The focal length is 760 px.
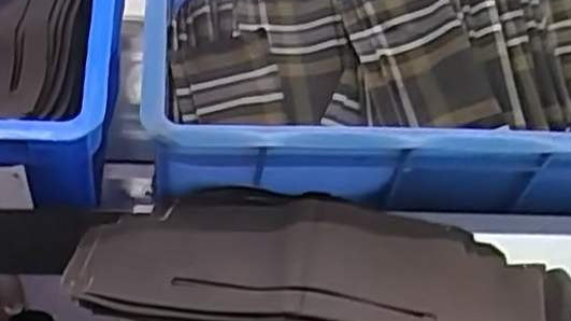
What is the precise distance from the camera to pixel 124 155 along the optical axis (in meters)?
0.774

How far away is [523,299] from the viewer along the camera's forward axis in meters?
0.481

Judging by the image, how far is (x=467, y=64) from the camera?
2.205 feet

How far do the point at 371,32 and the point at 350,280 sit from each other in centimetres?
30.5

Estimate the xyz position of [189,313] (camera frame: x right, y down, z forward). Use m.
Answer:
(-0.055, 0.088, 0.430)

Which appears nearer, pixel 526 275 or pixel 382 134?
pixel 526 275

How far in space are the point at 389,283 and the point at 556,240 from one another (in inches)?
8.55

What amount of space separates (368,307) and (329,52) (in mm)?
325

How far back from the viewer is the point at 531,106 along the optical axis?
0.660m

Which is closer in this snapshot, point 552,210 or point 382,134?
point 382,134

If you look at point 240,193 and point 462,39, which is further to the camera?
point 462,39

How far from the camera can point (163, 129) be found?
540mm

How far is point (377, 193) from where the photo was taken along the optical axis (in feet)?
2.057

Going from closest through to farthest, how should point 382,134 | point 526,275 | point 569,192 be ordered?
point 526,275 < point 382,134 < point 569,192

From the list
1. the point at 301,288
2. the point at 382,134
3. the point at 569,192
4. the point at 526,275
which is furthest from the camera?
the point at 569,192

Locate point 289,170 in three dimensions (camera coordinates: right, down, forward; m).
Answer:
(0.003, 0.008, 0.599)

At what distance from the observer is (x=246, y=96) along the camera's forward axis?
0.657 meters

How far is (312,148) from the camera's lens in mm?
578

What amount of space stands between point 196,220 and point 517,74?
314 mm

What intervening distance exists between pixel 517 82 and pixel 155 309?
0.392m

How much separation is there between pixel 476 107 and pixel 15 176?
36.8 centimetres

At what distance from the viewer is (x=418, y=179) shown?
0.614 metres

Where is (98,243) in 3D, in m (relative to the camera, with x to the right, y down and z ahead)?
(-0.130, 0.058, 0.515)
